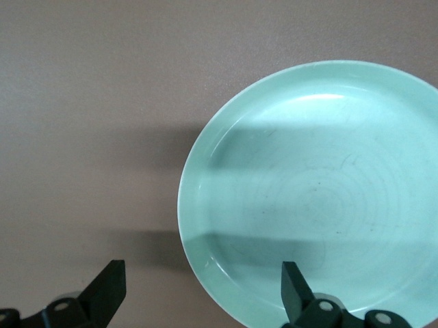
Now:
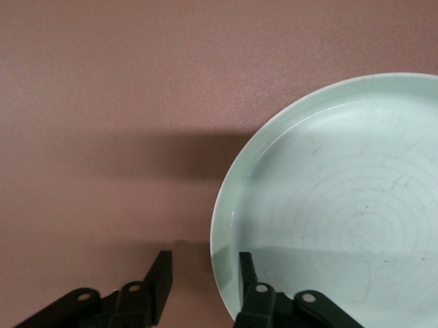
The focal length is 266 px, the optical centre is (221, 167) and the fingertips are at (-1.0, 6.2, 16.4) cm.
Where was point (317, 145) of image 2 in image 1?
[273, 127]
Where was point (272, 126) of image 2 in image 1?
[229, 111]
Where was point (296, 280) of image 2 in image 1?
[260, 252]
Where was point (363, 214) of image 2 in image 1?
[316, 190]
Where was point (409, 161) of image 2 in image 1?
[356, 141]
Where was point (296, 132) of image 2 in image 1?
[253, 117]
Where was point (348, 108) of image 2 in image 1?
[298, 94]
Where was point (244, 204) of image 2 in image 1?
[209, 187]
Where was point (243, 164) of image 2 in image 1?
[205, 147]
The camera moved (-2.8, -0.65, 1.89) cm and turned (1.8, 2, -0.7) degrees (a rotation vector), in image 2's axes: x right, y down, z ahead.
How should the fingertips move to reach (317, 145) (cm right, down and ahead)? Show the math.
In image 1: (273, 127)
Lens distortion: small
Without the rotation = (273, 127) rotated by (-1.8, -2, 0.7) degrees = (264, 136)
Shift in x = 264 − 317 = -53 px
Pixels from centre = 264 − 221 = 43 px
Depth = (focal length × move right − pixels from centre × move ahead) / shift = (266 × (-2.8) − 43 × 1.89) / (-53) = (-744.8 − 81.27) / (-53) = -826.07 / (-53) = 15.6 cm
Right of the camera = (x − centre x) × depth / focal length = (317 − 221) × 15.6 / 266 = 5.6 cm
Down from the camera = (y − centre y) × depth / focal length = (145 − 167) × 15.6 / 266 = -1.3 cm
Offset = (right, down, depth) − fingertips = (5.6, -1.3, 15.6) − (-1.0, 6.2, 16.4) = (6.6, -7.5, -0.8) cm
Between the fingers? no
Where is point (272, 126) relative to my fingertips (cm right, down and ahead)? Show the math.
In image 1: (229, 111)
Lens distortion: small
Without the rotation = (229, 111) rotated by (-1.8, -2, 0.7) degrees = (220, 120)
Shift in x = 220 − 272 = -52 px
Pixels from centre = 220 − 221 = -1 px
Depth = (focal length × move right − pixels from centre × move ahead) / shift = (266 × (-2.8) − (-1) × 1.89) / (-52) = (-744.8 − (-1.89)) / (-52) = -742.91 / (-52) = 14.3 cm
Right of the camera = (x − centre x) × depth / focal length = (272 − 221) × 14.3 / 266 = 2.7 cm
Down from the camera = (y − centre y) × depth / focal length = (126 − 167) × 14.3 / 266 = -2.2 cm
Offset = (right, down, depth) − fingertips = (2.7, -2.2, 14.3) − (-1.0, 6.2, 16.4) = (3.7, -8.4, -2.1) cm
Between the fingers? no
